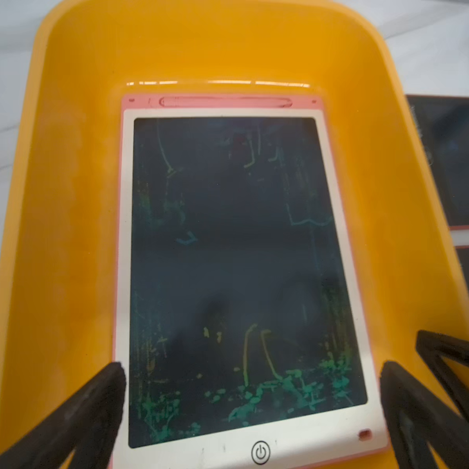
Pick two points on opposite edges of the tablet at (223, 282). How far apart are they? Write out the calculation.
Real span ~ 18.1 cm
Edge pixels: (117, 282), (356, 282)
Apparent span = 356 - 117 = 239 px
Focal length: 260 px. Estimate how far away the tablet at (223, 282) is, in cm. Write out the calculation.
Depth = focal length * real span / apparent span = 260 * 18.1 / 239 = 19.7 cm
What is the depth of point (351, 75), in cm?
22.1
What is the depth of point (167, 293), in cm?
19.0
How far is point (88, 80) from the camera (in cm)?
20.0
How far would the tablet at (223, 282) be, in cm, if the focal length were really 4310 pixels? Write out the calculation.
Depth = focal length * real span / apparent span = 4310 * 18.1 / 239 = 326.4 cm
